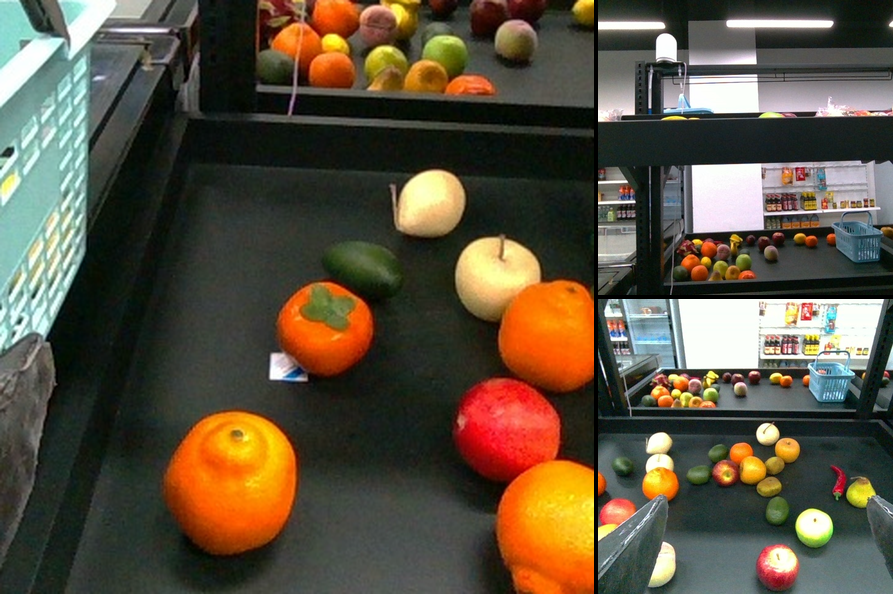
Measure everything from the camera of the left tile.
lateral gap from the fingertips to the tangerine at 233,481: Left by 3.4 cm.
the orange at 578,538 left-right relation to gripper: Right.
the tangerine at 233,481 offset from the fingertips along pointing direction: 23.8 cm.
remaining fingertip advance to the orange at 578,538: 19.8 cm.
